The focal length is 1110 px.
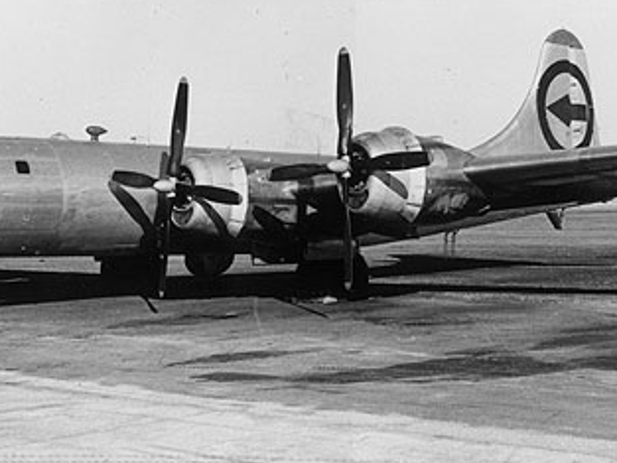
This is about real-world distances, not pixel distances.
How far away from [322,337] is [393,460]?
845cm

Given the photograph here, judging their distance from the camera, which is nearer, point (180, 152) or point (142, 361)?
point (142, 361)

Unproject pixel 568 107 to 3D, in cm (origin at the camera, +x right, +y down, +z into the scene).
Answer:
(722, -344, 3036)

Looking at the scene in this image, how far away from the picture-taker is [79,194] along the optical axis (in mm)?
22792

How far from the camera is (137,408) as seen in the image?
11912 mm

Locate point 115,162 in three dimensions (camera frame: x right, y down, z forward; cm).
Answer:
(-407, -147, 2389)

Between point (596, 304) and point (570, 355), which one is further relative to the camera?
point (596, 304)

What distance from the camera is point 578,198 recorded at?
966 inches

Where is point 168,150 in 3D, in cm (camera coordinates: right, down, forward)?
(-316, -184, 2551)

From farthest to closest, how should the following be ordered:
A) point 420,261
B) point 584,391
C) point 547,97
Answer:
point 420,261 → point 547,97 → point 584,391

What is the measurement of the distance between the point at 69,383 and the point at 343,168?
353 inches

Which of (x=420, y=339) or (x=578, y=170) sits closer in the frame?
(x=420, y=339)

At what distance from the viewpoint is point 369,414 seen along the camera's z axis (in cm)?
1116

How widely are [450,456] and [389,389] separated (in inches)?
134

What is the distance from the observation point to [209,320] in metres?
20.6

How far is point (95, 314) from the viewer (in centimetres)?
2219

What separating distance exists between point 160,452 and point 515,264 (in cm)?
2661

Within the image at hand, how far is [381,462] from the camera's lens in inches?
360

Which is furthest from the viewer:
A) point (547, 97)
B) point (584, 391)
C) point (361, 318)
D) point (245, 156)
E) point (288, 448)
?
point (547, 97)

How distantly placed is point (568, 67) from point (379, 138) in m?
10.8

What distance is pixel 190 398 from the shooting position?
12.4 metres

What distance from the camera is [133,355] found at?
634 inches

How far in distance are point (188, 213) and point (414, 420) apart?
12.6 meters
